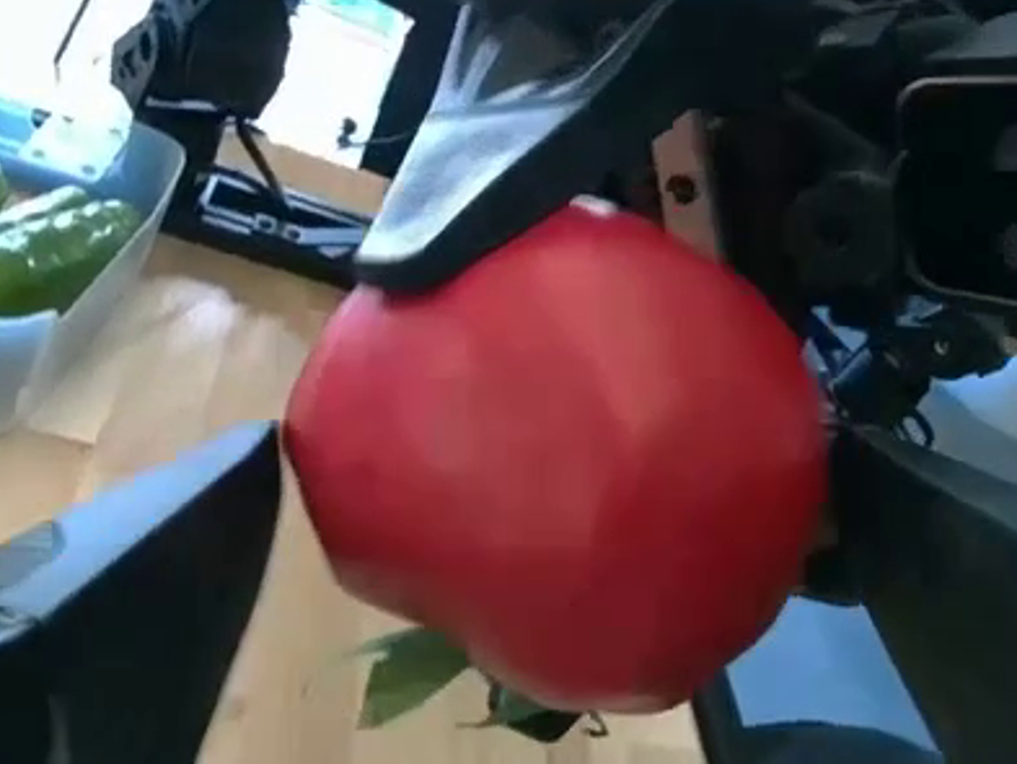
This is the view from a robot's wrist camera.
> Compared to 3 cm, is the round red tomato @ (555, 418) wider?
yep
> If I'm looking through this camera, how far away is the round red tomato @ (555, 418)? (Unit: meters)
0.09 m
